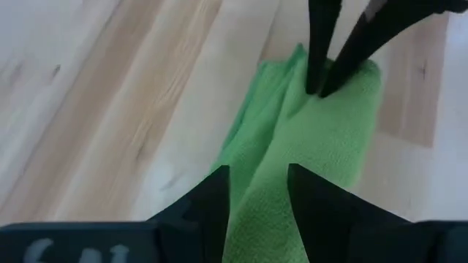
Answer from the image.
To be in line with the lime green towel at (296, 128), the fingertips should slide 3 centimeters to the right.
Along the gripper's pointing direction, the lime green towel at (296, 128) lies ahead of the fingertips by 5 centimeters.
